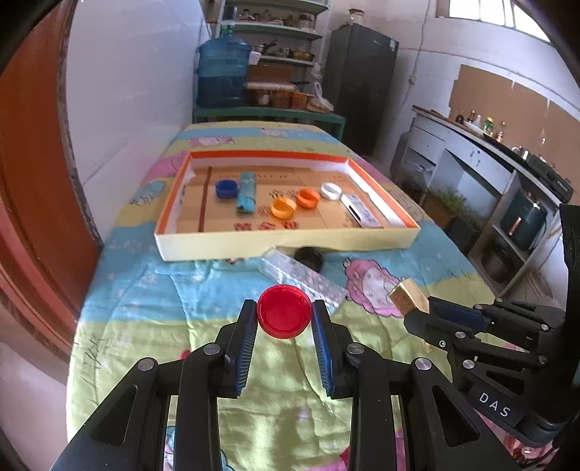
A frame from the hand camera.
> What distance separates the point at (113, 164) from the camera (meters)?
About 0.213 meters.
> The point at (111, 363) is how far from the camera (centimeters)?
It's about 11.4 centimeters away.
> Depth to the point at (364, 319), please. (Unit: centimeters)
Close to 18.5 centimeters.
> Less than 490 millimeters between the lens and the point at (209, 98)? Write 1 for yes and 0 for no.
0
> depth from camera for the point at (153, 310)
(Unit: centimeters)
Depth: 15.9 centimeters.
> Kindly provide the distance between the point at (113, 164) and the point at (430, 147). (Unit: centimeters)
Just about 161.7 centimeters.
